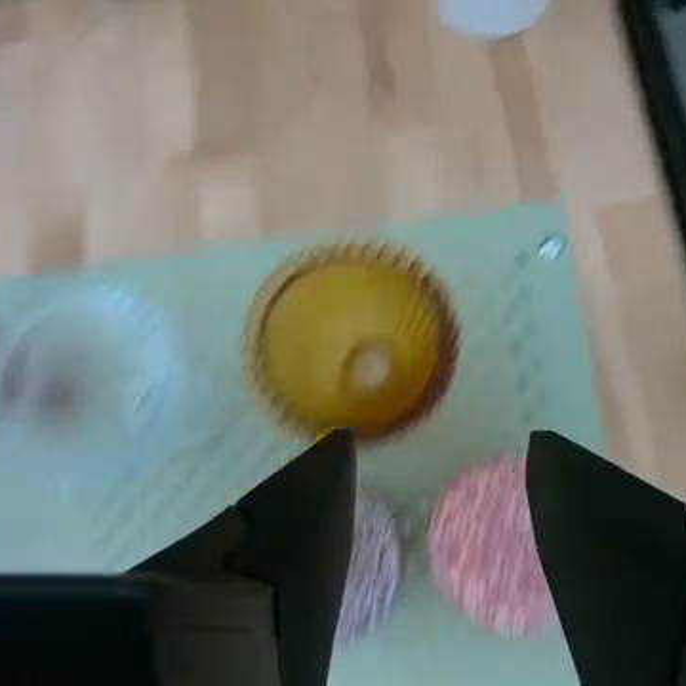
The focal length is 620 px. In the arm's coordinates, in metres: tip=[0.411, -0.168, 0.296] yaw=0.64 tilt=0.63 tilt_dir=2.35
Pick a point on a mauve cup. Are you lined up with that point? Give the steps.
Mauve cup: at (374, 561)
Where the gripper would land, going straight down: (448, 492)
Offset right in the picture: about -0.027 m
Offset up in the picture: about -0.025 m
Picture right, in the arm's axes = (cos(yaw), sin(yaw)) = (cos(0.64), sin(0.64)) = (0.802, 0.597)
Picture up, in the arm's axes = (-sin(yaw), cos(yaw)) = (-0.597, 0.802)
Move = offset right * picture right + offset up * picture up = -0.027 * (0.802, 0.597) + (-0.025) * (-0.597, 0.802) = (-0.007, -0.036) m
New position = tip + move = (0.411, -0.168) + (-0.007, -0.036) = (0.404, -0.204) m
Distance to move = sqrt((-0.007)^2 + (-0.036)^2) = 0.037 m
Lined up (within 0.02 m)? 0.037 >= 0.02, so no
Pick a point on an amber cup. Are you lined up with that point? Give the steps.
Amber cup: at (351, 343)
Where the gripper would land, going straight down: (448, 492)
Offset right in the picture: about -0.028 m
Offset up in the picture: about 0.043 m
Picture right, in the arm's axes = (cos(yaw), sin(yaw)) = (cos(0.64), sin(0.64)) = (0.802, 0.597)
Picture up, in the arm's axes = (-sin(yaw), cos(yaw)) = (-0.597, 0.802)
Move = offset right * picture right + offset up * picture up = -0.028 * (0.802, 0.597) + 0.043 * (-0.597, 0.802) = (-0.048, 0.018) m
New position = tip + move = (0.411, -0.168) + (-0.048, 0.018) = (0.363, -0.150) m
Distance to move = sqrt((-0.048)^2 + 0.018^2) = 0.051 m
Lined up (within 0.02 m)? 0.051 >= 0.02, so no
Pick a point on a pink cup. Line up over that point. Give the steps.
Pink cup: at (502, 545)
Where the gripper would land, going straight down: (448, 492)
Offset right in the picture: about 0.019 m
Offset up in the picture: about -0.019 m
Picture right, in the arm's axes = (cos(yaw), sin(yaw)) = (cos(0.64), sin(0.64)) = (0.802, 0.597)
Picture up, in the arm's axes = (-sin(yaw), cos(yaw)) = (-0.597, 0.802)
Move = offset right * picture right + offset up * picture up = 0.019 * (0.802, 0.597) + (-0.019) * (-0.597, 0.802) = (0.027, -0.004) m
New position = tip + move = (0.411, -0.168) + (0.027, -0.004) = (0.438, -0.172) m
Distance to move = sqrt(0.027^2 + (-0.004)^2) = 0.027 m
Lined up to begin with (within 0.02 m)? 0.027 >= 0.02, so no
